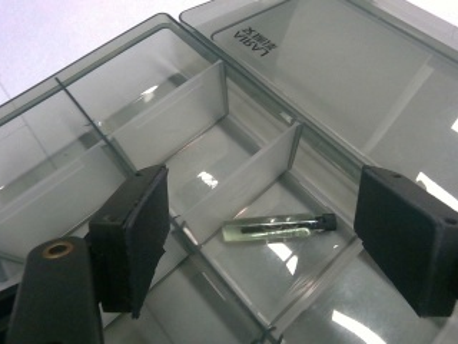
How far should the lid at (x=427, y=122) move left/right, up/down and forward/back, in the camera's frame, to reach where the small vial at (x=301, y=225) is?
a) left 0.078 metres, then down 0.053 metres, then back 0.030 metres b) right 0.078 metres, then up 0.053 metres, then back 0.030 metres c) left 0.078 metres, then up 0.053 metres, then back 0.030 metres d) right 0.078 metres, then down 0.053 metres, then back 0.030 metres
a
Is the small vial narrow enough to fit between the fingers when they open to 0.024 metres?
a) No b) Yes
b
